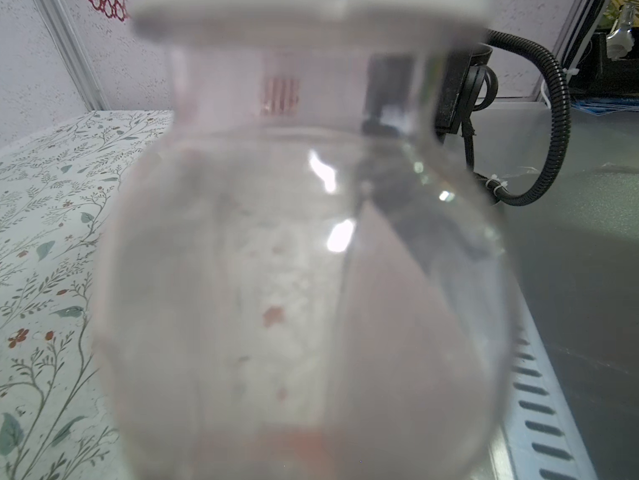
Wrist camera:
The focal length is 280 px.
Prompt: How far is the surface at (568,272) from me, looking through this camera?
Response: About 26.7 cm.

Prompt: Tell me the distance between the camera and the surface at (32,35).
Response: About 55.6 cm.

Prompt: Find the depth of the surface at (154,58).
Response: About 65.0 cm.

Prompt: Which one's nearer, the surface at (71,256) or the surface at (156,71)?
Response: The surface at (71,256).

